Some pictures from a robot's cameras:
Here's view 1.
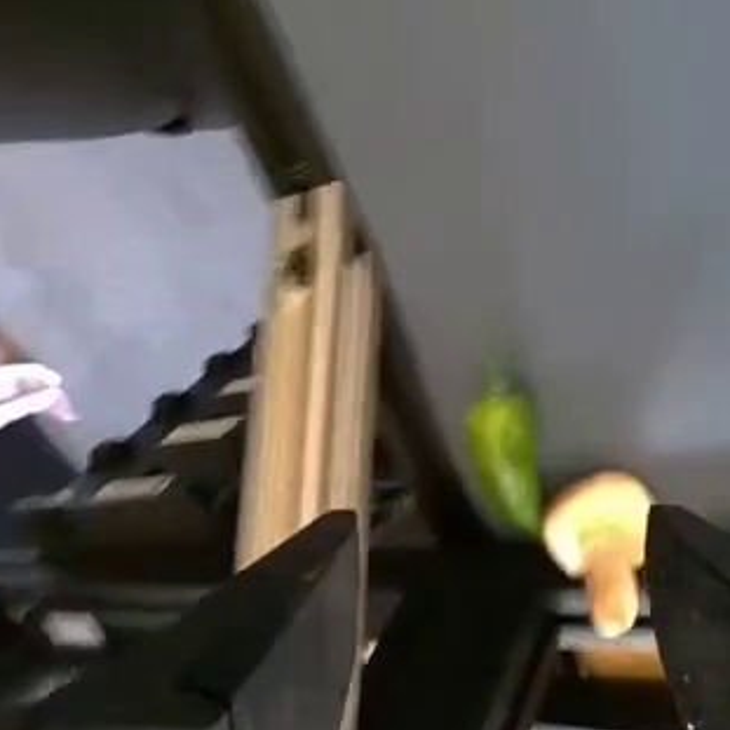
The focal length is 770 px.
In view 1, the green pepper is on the right.
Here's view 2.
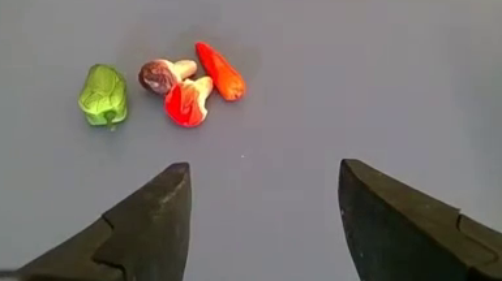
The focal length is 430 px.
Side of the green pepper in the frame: left.
